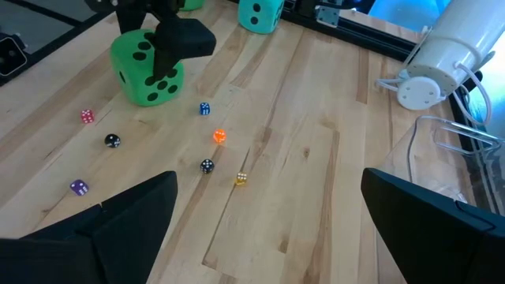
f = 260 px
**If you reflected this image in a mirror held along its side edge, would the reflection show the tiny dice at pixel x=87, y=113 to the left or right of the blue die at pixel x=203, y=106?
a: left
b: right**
b

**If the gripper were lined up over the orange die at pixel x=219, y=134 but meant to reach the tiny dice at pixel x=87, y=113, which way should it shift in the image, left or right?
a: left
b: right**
a

